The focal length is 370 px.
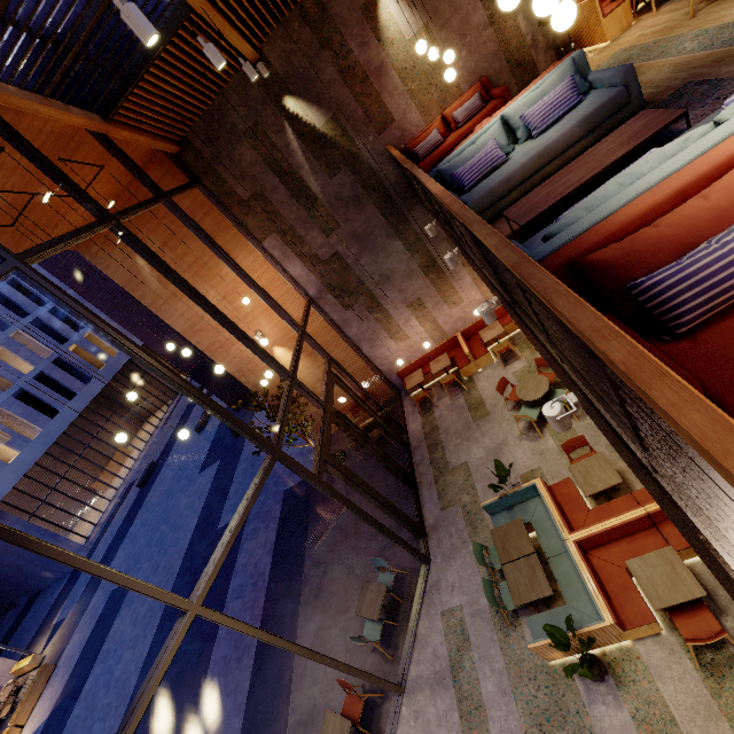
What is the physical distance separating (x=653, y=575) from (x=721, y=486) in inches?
223

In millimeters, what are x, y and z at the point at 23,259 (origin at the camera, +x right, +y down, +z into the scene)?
(-3879, -1211, 4145)

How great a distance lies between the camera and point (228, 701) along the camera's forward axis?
9.54 meters

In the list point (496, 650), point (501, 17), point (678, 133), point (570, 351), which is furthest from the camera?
point (501, 17)

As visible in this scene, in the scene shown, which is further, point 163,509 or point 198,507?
point 163,509

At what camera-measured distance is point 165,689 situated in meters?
11.3

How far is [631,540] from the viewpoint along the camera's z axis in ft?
18.7

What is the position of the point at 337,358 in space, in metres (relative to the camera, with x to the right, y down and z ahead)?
(-0.97, -0.28, 12.14)

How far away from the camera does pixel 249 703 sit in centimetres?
910

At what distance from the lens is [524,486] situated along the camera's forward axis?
22.9 feet

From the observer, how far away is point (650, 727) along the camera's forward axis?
4.69m

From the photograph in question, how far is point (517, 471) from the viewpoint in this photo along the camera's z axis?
8164 millimetres

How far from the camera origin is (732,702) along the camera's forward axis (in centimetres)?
443

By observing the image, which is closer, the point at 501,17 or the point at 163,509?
the point at 501,17

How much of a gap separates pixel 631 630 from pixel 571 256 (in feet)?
19.1

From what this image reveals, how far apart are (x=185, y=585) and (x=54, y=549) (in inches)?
516

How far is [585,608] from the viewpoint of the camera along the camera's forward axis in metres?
5.52

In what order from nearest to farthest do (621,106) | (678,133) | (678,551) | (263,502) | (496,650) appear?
(678,133) → (621,106) → (678,551) → (496,650) → (263,502)

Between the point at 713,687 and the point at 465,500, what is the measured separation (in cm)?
454

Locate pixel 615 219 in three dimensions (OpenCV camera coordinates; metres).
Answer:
(1.37, -0.81, 2.03)

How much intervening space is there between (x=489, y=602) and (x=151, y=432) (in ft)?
119

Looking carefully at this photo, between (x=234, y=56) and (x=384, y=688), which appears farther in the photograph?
(x=234, y=56)

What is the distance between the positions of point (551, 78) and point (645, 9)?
15.3ft
